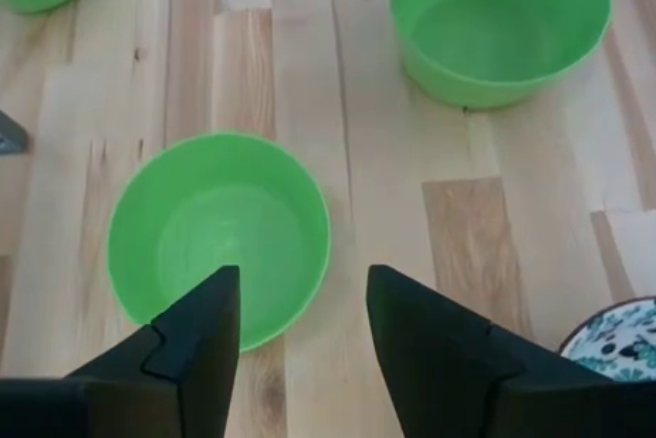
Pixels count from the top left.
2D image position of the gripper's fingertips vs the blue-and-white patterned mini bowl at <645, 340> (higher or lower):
higher
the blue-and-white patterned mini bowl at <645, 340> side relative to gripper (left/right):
right
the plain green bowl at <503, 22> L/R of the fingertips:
right
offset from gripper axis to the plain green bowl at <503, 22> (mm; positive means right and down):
[149, -69]
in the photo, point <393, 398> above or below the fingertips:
below
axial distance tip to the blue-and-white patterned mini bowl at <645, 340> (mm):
82
